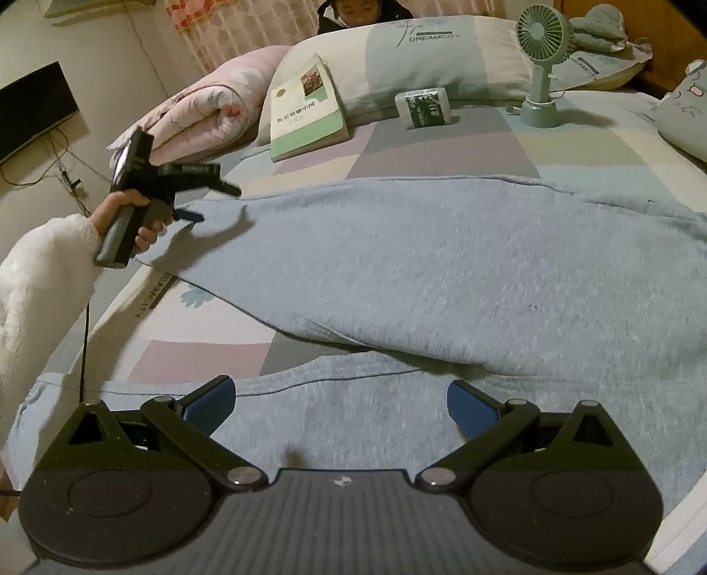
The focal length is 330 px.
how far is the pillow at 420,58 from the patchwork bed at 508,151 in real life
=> 326 millimeters
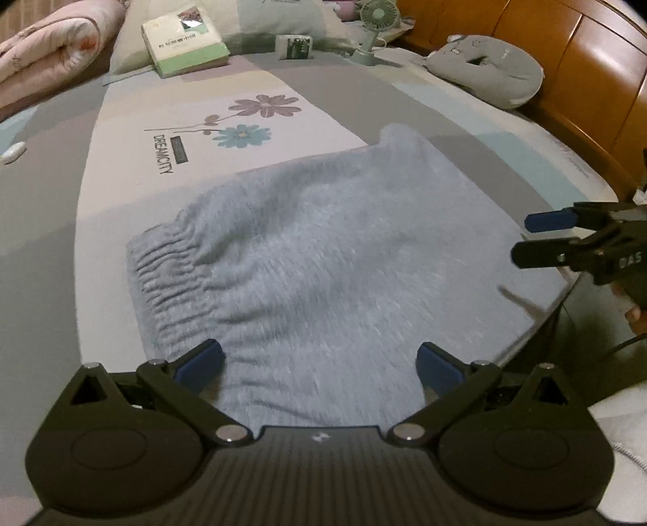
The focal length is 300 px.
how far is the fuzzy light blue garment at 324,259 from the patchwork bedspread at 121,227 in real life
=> 188 millimeters
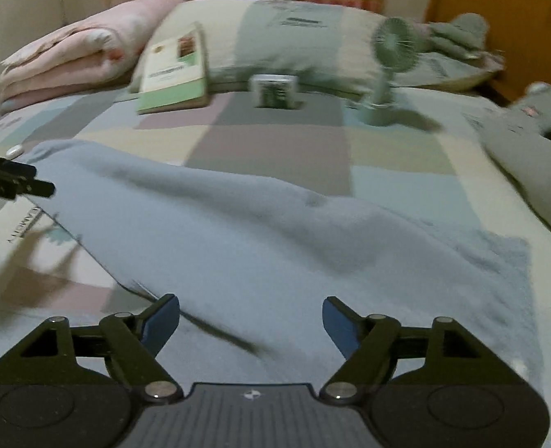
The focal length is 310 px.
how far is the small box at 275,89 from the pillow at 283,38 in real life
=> 173 millimeters
